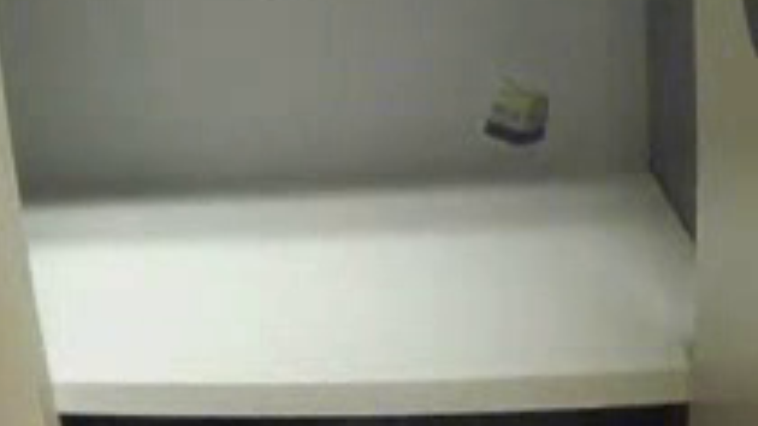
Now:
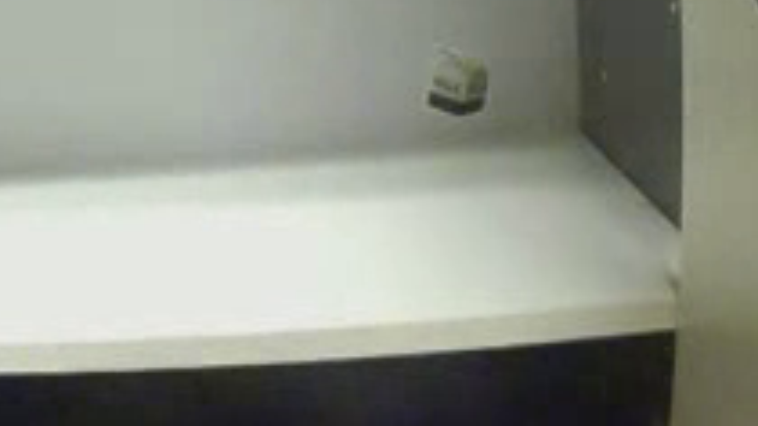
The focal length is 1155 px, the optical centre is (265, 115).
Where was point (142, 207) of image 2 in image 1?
[169, 236]
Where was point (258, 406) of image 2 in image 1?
out of view
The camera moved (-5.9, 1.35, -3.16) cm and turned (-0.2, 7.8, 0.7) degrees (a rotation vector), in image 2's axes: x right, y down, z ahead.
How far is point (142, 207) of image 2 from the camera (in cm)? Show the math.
Same point in image 1: (169, 236)
Lens distortion: too large to triangulate
Depth ≈ 57.5 cm
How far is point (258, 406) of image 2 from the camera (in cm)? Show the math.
Same point in image 1: out of view, so can't triangulate
Depth ≈ 70.7 cm
